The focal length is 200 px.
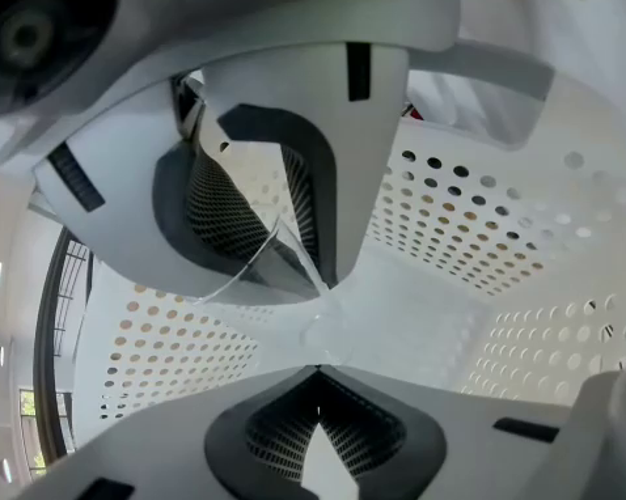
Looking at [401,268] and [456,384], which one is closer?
[456,384]

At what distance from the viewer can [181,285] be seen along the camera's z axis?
0.10 meters

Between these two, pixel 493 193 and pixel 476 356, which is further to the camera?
pixel 476 356

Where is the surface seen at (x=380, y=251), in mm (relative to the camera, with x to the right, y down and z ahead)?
(88, 2, 252)

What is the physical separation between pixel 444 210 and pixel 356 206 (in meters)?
0.08

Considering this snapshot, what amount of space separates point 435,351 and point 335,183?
0.21 metres

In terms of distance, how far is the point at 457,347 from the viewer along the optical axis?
17.3cm

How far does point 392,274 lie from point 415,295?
0.127ft

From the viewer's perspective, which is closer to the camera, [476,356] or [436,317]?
[476,356]

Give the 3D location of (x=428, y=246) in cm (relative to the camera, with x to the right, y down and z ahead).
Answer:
(11.7, -0.5, 18.3)

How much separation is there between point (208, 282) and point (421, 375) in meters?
0.23

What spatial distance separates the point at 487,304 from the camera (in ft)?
0.57

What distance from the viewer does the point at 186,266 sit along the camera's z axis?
0.10 m

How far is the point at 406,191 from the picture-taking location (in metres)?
0.14

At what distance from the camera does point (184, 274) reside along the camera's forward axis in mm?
96

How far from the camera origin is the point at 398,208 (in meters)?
0.17

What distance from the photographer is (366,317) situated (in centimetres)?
22.8
